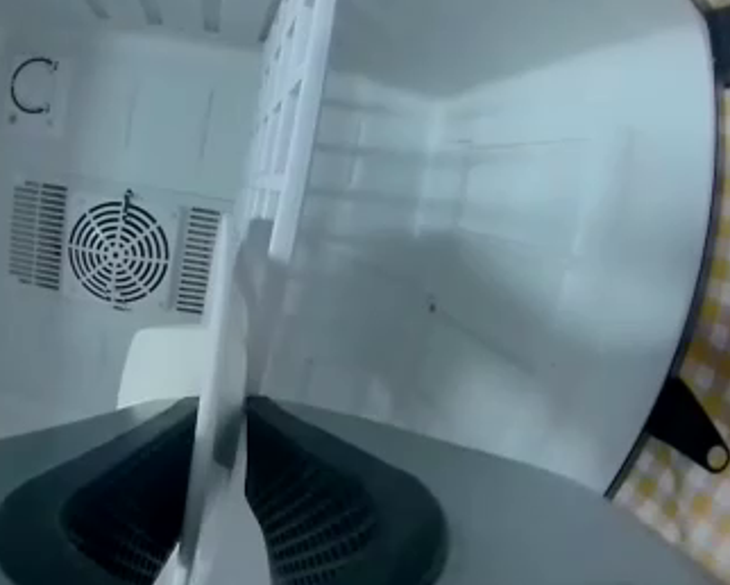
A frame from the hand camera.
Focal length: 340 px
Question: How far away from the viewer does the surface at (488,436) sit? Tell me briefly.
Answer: Close to 9.3 in.

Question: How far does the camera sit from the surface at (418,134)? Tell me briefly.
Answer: The depth is 11.2 in.

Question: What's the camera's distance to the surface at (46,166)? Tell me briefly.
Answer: Its depth is about 6.5 in.

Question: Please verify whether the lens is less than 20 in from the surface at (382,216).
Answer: Yes.

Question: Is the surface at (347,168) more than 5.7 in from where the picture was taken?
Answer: Yes.

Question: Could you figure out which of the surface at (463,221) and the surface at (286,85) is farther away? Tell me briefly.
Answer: The surface at (463,221).

